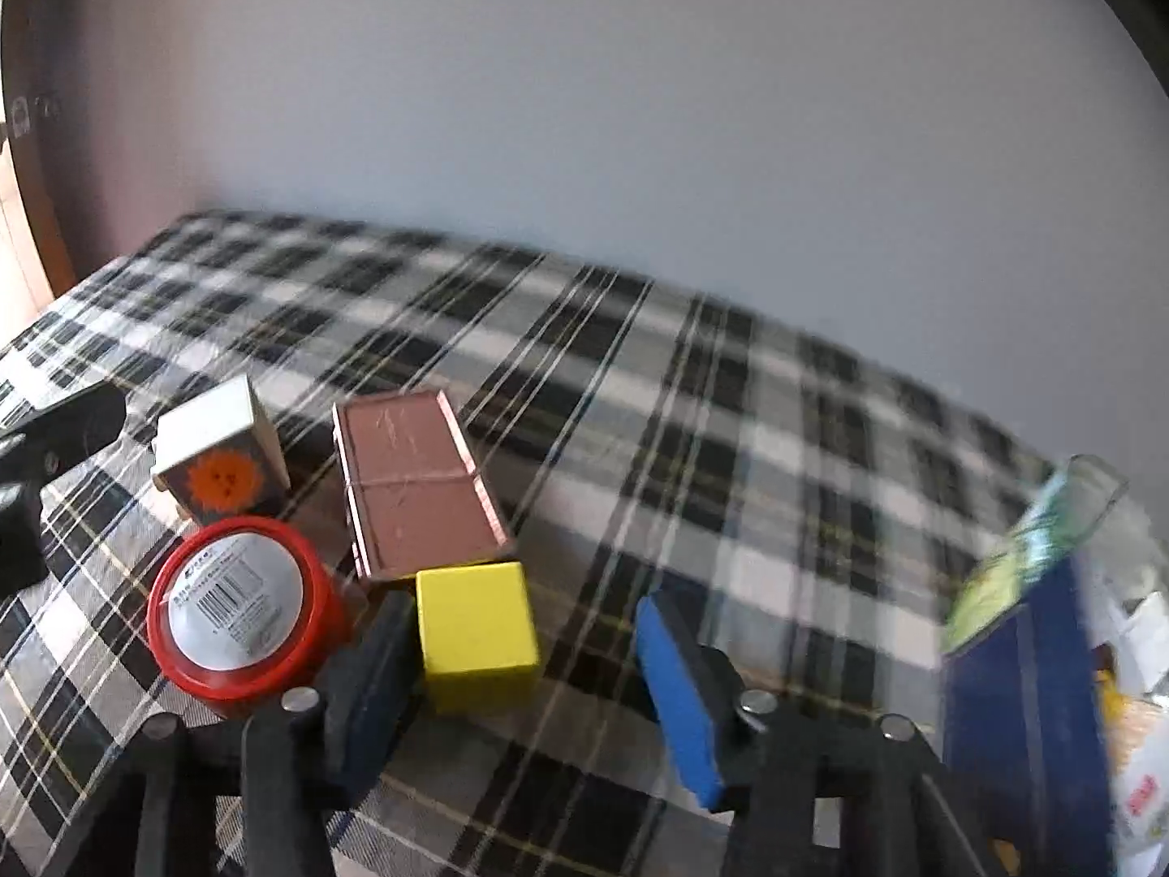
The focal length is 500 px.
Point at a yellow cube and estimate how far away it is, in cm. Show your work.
Position in the image: (476, 638)
Edges: (420, 643), (535, 629)
Size in pixels = √((535 - 420)² + (643 - 629)²) = 116 px
Physical size ≈ 2.5 cm
Depth = focal length × physical size / size in pixels = 500 × 2.5 / 116 = 10.8 cm
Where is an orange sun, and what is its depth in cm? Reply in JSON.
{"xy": [224, 455], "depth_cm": 13.4}
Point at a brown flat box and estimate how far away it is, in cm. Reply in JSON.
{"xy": [415, 484], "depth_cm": 14.4}
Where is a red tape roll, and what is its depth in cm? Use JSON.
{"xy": [240, 622], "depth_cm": 10.4}
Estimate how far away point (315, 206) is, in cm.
34.2
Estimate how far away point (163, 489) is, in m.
0.13
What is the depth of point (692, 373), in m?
0.22
